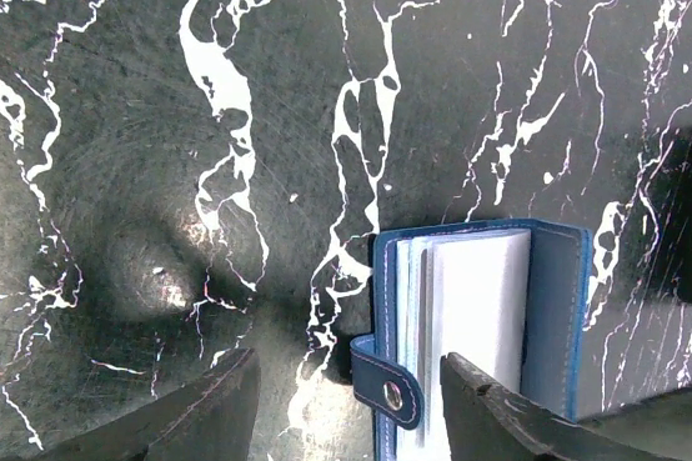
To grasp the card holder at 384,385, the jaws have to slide right.
